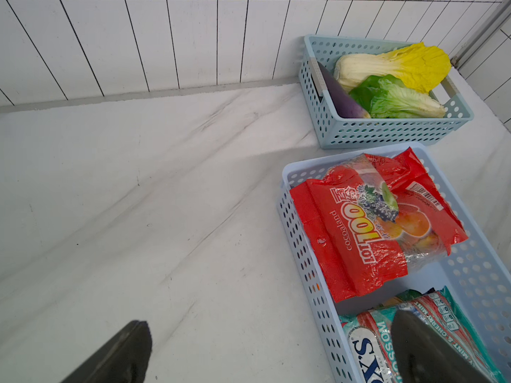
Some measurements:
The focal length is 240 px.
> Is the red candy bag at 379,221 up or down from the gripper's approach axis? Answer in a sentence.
The gripper should go down.
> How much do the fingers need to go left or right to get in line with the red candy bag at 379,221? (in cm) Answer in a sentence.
It's 13.0 centimetres right.
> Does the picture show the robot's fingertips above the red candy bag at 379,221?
No.
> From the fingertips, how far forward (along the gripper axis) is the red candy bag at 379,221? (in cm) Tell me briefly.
Around 15.4 centimetres forward.
